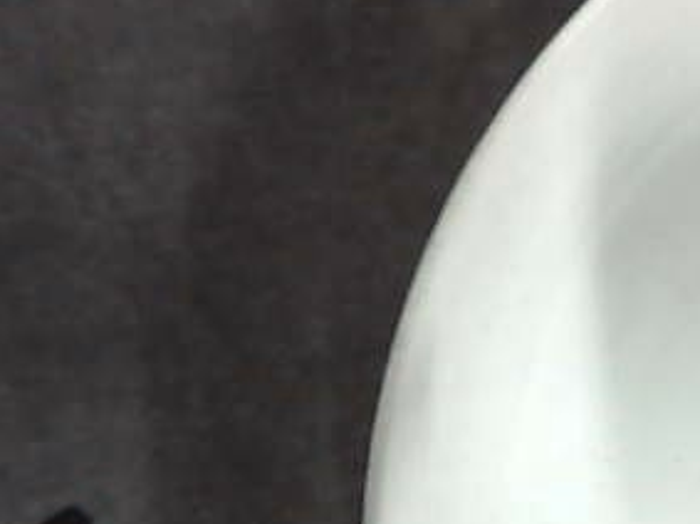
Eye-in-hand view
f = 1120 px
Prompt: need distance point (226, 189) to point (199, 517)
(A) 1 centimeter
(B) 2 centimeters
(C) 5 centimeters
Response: (C)

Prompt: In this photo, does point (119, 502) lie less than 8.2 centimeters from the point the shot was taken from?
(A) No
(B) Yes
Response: (A)

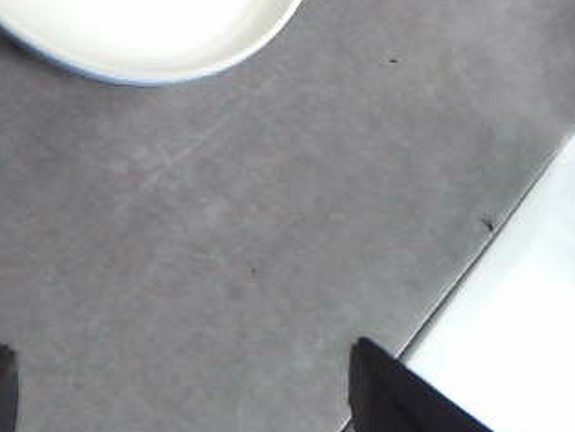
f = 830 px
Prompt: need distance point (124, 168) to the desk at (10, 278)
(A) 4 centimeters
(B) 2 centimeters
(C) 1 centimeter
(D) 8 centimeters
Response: (D)

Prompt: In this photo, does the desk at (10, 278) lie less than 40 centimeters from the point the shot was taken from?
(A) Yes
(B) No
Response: (A)

